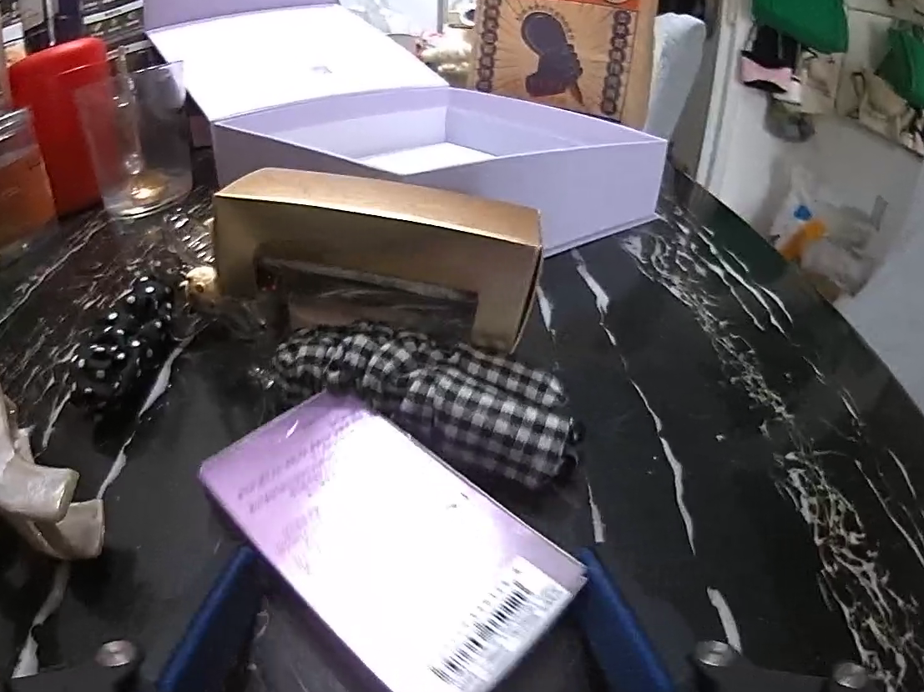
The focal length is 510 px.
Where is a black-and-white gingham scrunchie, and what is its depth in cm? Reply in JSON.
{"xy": [490, 413], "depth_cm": 13.4}
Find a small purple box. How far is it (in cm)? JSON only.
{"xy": [438, 589], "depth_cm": 10.3}
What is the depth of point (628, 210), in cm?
28.7
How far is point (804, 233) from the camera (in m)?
1.49
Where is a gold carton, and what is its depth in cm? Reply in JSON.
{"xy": [411, 236], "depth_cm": 13.3}
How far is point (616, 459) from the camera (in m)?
0.15
